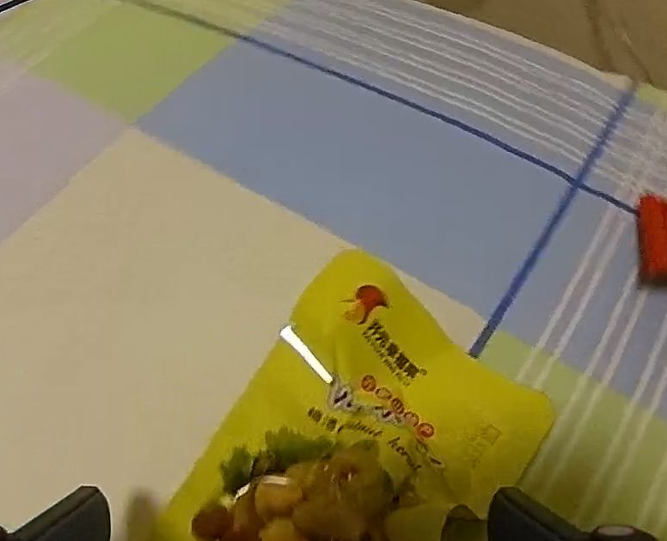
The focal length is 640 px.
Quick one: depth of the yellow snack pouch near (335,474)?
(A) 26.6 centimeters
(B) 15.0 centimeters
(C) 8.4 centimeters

B

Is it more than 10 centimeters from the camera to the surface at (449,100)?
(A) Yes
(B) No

A

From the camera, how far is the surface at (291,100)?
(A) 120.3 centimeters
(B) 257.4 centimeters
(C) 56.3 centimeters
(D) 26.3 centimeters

D

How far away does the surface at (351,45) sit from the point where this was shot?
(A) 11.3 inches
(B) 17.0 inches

A

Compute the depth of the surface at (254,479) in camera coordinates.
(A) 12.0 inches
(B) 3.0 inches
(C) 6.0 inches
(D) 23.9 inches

C

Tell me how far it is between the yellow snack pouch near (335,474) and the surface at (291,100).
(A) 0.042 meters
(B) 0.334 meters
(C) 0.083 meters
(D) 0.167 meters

D

